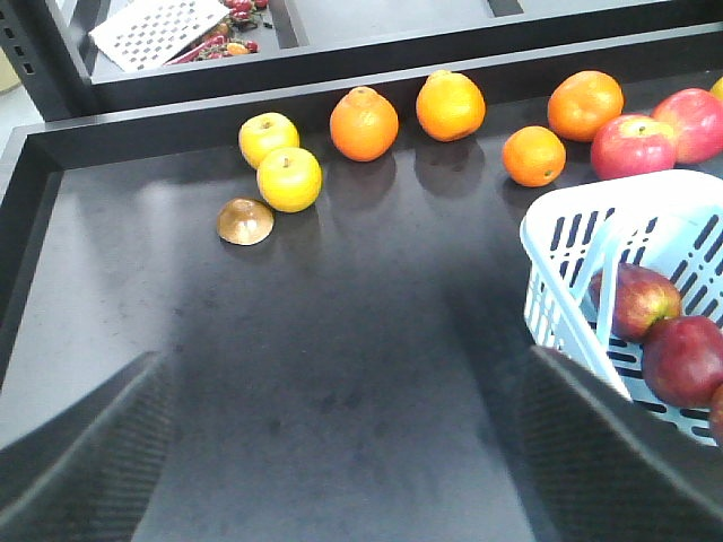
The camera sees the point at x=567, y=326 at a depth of 45.0 cm.
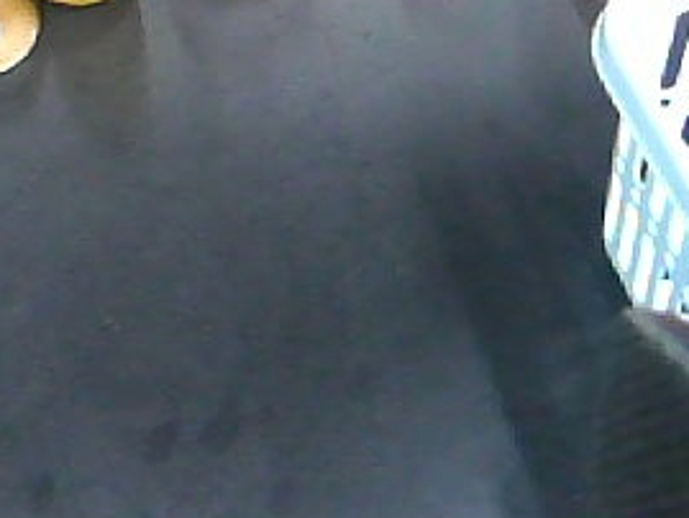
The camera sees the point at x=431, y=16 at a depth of 69.4 cm.
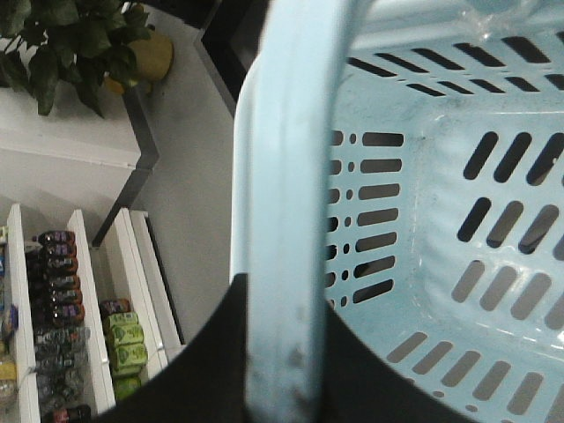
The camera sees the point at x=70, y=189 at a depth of 252.3 cm.
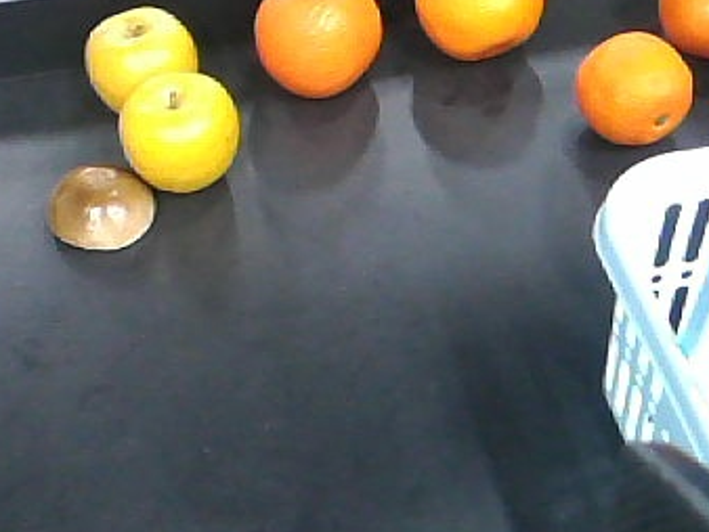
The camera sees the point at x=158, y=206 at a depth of 70.3 cm.
